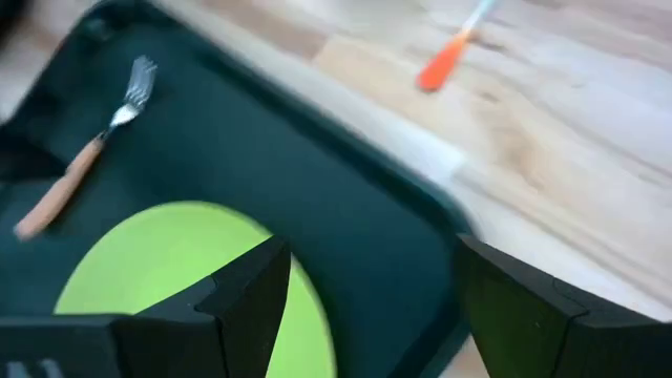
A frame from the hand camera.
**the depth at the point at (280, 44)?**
Roughly 304 millimetres from the viewpoint.

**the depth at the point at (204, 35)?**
Roughly 332 millimetres from the viewpoint.

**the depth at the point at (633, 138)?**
Roughly 217 millimetres from the viewpoint.

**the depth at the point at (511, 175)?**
Roughly 233 millimetres from the viewpoint.

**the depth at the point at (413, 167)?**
Roughly 252 millimetres from the viewpoint.

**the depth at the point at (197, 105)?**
Roughly 314 millimetres from the viewpoint.

